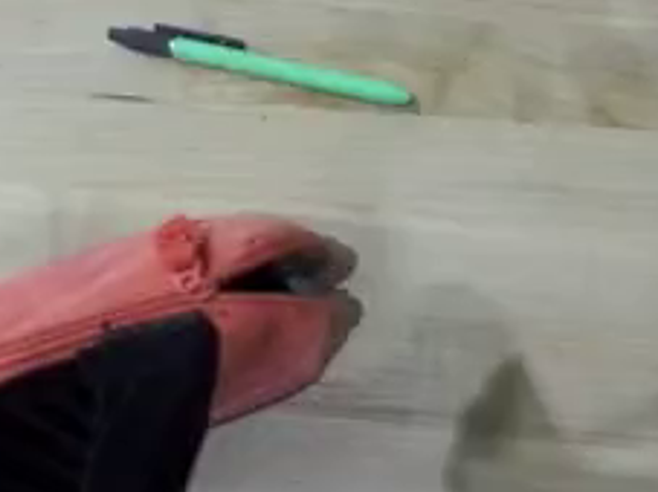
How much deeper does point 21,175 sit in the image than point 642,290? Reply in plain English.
It's 79 mm farther away.
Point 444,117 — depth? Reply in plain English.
470 mm.
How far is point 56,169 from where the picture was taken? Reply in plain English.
Its depth is about 511 mm.
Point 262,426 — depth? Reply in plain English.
Approximately 465 mm.
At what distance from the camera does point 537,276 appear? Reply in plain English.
Roughly 447 mm from the viewpoint.
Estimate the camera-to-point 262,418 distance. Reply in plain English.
It's about 465 mm away.
